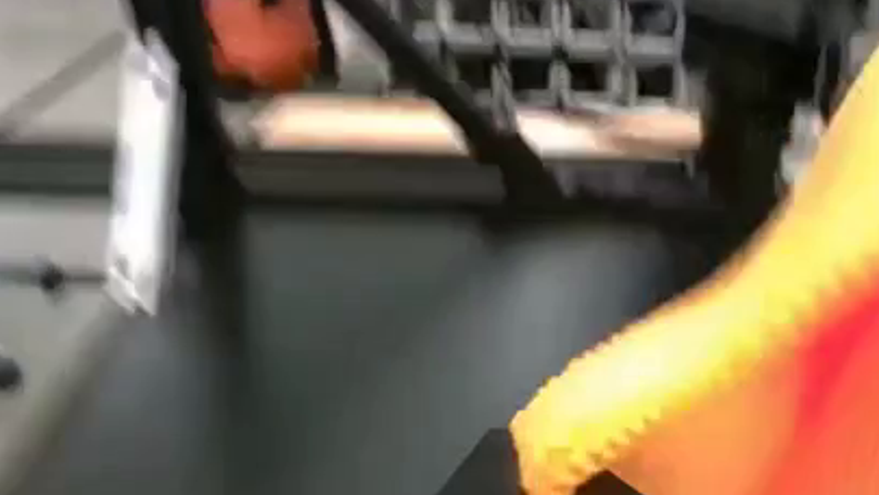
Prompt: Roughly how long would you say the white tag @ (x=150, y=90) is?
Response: 15.5 centimetres

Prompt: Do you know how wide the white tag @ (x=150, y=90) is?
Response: 3.2 centimetres

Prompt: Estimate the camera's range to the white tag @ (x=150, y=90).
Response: 39.4 centimetres

